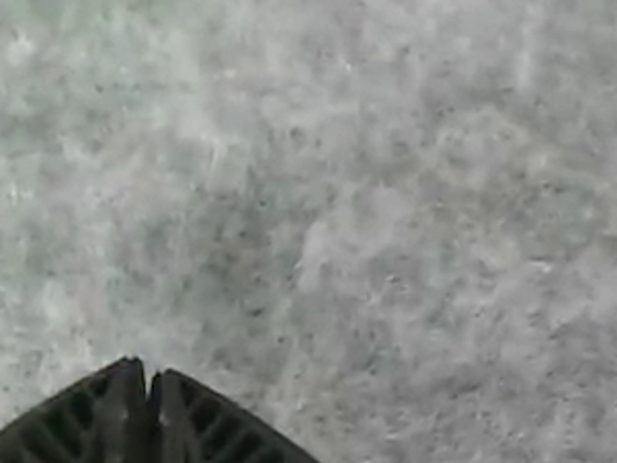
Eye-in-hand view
Depth reading at point (x=181, y=58)?

5.2in

Where along the depth axis is point (x=140, y=152), counting from the camera?

5.3in

How long would a straight line from point (x=171, y=255) to point (x=140, y=152) be?

0.6in

Determine whether point (x=99, y=408) is positioned at a distance of less than 10in from the camera.

Yes

depth from camera for point (x=253, y=50)

5.3in

How far into the scene is point (x=126, y=39), counting from the camera?

5.1in

How far off is point (x=171, y=255) from whoever took this picture?

5.4in

Tell me the distance from the camera to point (x=581, y=205).

5.9in

